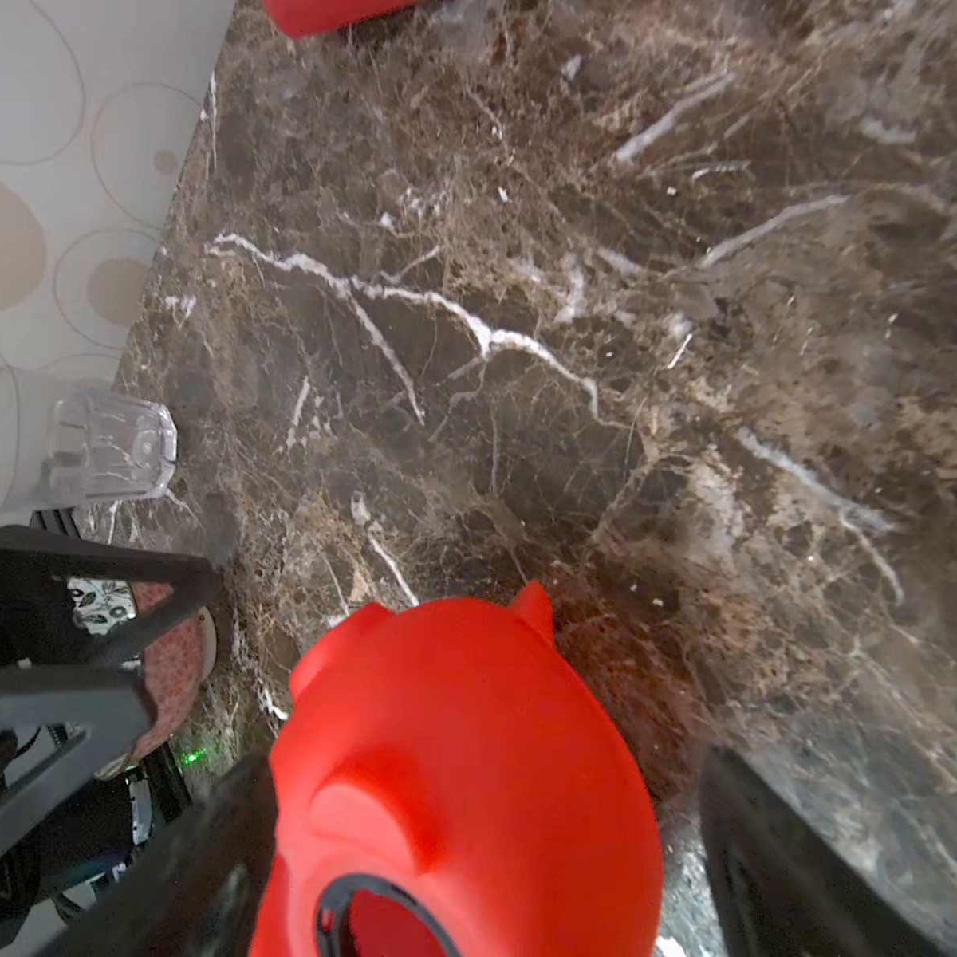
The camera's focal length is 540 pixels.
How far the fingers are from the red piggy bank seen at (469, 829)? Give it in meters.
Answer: Around 0.026 meters to the red piggy bank seen at (469, 829).
